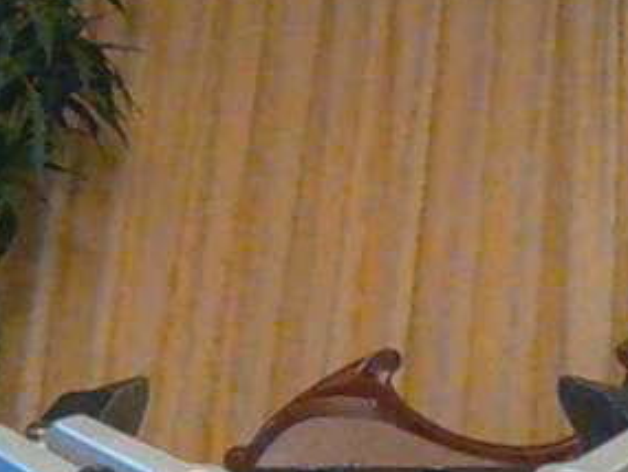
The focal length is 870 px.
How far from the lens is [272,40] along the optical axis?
2609 mm

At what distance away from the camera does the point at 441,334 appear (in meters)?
2.51

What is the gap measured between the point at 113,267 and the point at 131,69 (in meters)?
0.61

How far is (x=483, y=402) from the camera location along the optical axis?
249.9cm

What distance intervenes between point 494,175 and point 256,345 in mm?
854

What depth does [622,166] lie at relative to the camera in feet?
8.19

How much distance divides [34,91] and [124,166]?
28.60 inches

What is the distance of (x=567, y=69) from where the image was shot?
2.54 m

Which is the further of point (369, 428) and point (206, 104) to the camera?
point (206, 104)

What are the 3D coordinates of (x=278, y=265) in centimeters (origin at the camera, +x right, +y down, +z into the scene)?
(-10.4, 8.5, 255.8)

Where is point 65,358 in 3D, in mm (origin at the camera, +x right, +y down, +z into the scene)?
(-733, 357, 2567)

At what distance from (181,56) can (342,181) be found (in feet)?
2.06

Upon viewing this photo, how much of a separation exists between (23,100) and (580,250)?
1.55m

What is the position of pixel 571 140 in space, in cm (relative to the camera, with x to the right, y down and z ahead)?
(75.1, -28.2, 251.4)

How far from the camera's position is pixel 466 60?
256.3 centimetres

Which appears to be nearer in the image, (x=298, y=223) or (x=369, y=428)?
(x=369, y=428)

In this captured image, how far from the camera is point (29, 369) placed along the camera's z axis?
2.56 m

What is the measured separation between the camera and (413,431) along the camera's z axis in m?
1.97

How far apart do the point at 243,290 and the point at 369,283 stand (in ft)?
1.21

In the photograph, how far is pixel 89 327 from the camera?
101.15 inches
